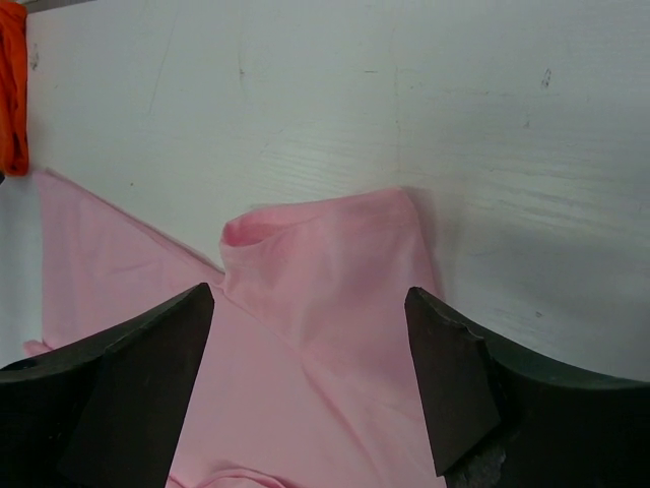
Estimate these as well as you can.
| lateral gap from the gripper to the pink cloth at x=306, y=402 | left by 0.7 centimetres |
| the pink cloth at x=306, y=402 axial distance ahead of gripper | 0.9 centimetres |
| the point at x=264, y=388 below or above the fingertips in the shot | below |
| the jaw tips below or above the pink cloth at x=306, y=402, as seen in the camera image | above |
